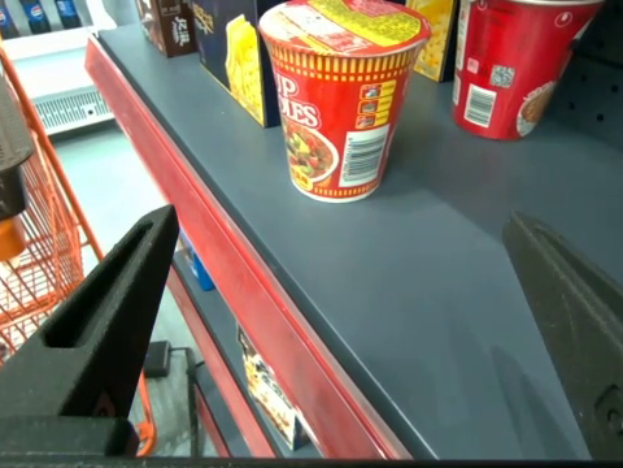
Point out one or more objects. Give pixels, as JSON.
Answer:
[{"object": "cup noodle", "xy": [342, 98]}, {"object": "grey shelf", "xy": [458, 299]}]

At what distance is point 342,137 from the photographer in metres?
0.256

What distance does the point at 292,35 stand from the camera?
0.766ft

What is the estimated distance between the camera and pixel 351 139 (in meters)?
0.258

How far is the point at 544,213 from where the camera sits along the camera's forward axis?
28.4 cm
